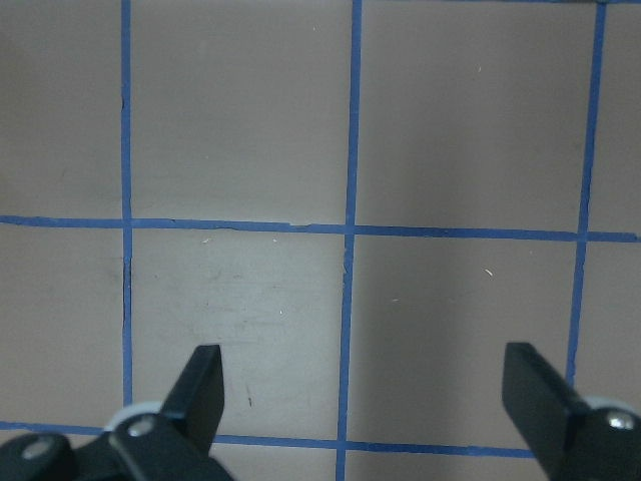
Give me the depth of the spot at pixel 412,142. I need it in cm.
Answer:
48.4 centimetres
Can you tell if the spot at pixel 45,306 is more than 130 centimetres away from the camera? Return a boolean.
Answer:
False
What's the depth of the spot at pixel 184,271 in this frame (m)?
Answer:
0.508 metres
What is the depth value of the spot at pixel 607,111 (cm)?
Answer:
47.2 centimetres
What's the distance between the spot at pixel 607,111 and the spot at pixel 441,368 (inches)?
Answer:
12.4 inches
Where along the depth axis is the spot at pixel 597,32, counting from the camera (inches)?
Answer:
18.3 inches
